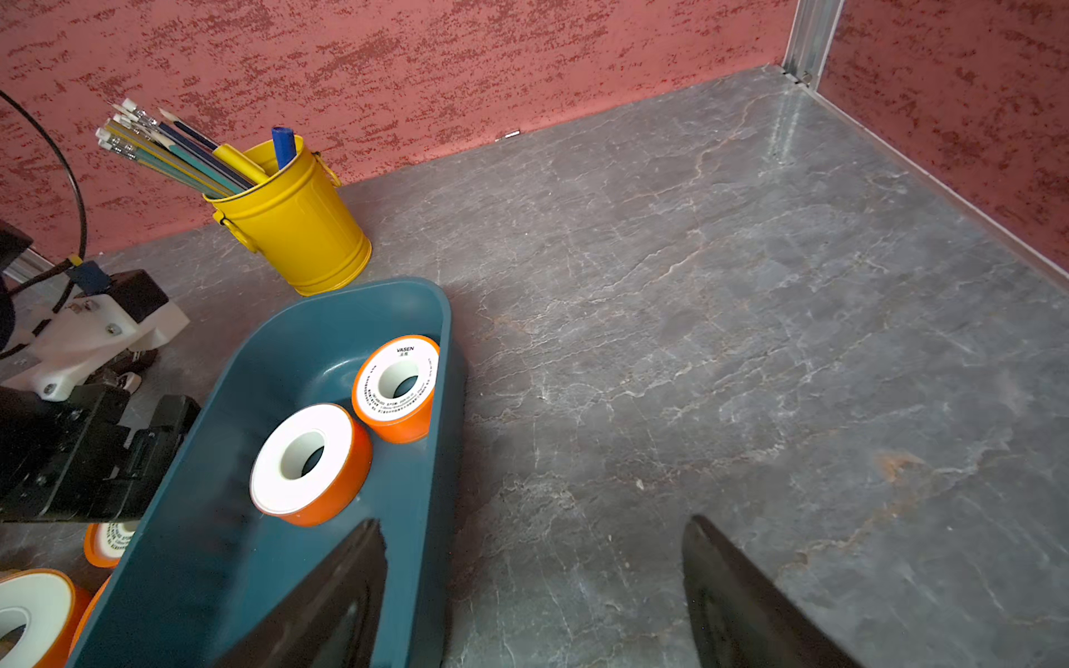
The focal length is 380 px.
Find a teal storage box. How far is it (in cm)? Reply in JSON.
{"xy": [217, 560], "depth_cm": 22.7}
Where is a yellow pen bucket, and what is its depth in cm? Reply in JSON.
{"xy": [287, 219], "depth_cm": 33.2}
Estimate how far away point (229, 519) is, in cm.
23.8
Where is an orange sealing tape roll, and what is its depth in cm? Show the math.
Pixel: (398, 416)
Edges: (386, 441), (401, 337)
Span in pixels = √((401 − 386)² + (441 − 337)²) = 105 px
True span ≈ 7.2 cm
Depth = focal length × true span ÷ span in pixels = 380 × 7.2 ÷ 105 = 26.1 cm
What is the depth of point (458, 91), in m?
0.493
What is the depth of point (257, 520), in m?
0.252
